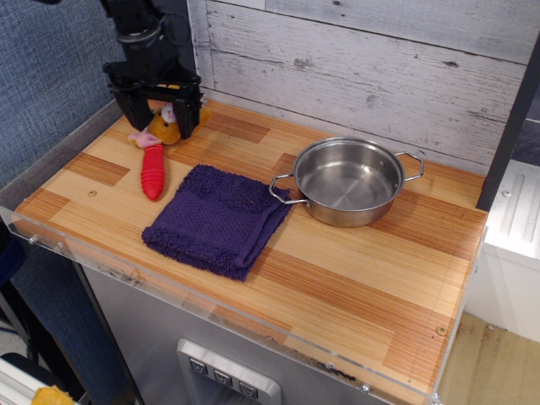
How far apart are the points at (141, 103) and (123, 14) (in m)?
0.115
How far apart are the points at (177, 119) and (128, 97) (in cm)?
5.4
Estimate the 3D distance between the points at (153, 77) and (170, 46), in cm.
3.4
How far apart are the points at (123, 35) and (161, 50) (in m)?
0.037
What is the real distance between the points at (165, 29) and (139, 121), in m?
0.107
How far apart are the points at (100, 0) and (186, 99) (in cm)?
10.7
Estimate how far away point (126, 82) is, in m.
0.497
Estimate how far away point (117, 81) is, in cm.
49.3
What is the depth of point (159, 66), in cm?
46.2
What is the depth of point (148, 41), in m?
0.434
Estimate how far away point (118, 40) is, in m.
0.435
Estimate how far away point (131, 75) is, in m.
0.476
